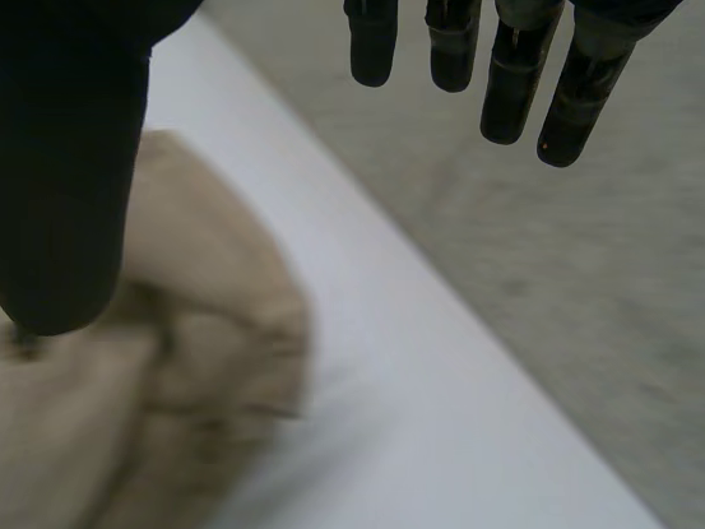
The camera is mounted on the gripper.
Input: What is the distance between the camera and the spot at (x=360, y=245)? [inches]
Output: Close to 26.2in.
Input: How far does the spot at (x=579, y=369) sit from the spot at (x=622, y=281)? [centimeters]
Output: Roughly 12.7cm.
